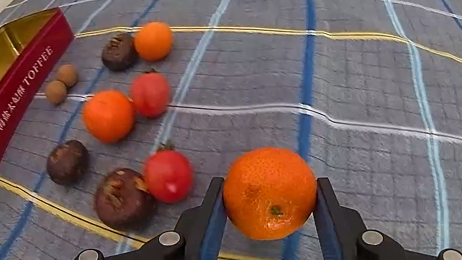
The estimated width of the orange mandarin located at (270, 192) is 3.7 cm.
